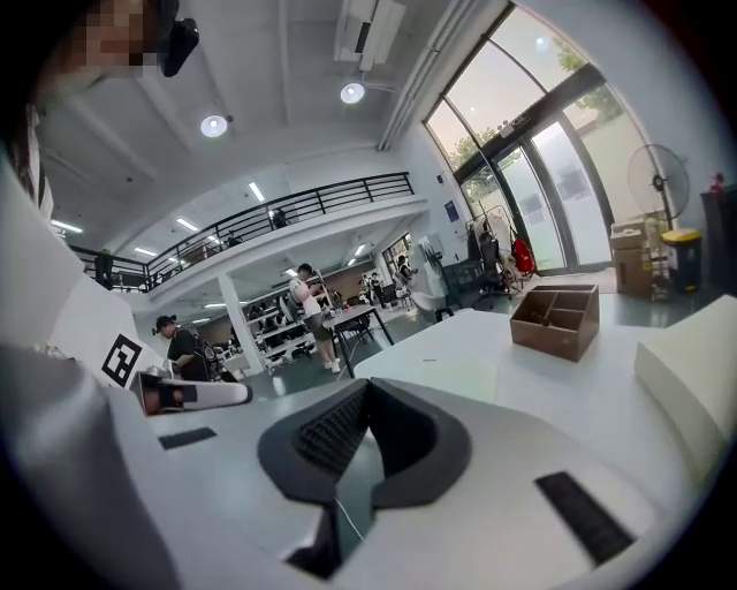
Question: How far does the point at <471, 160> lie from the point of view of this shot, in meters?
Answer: 2.75

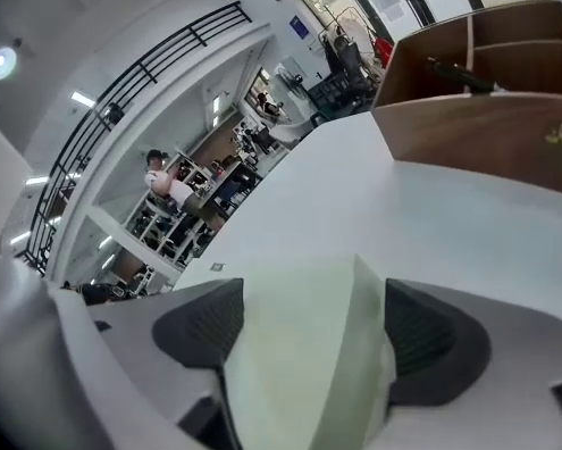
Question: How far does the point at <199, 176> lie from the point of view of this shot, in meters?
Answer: 3.41

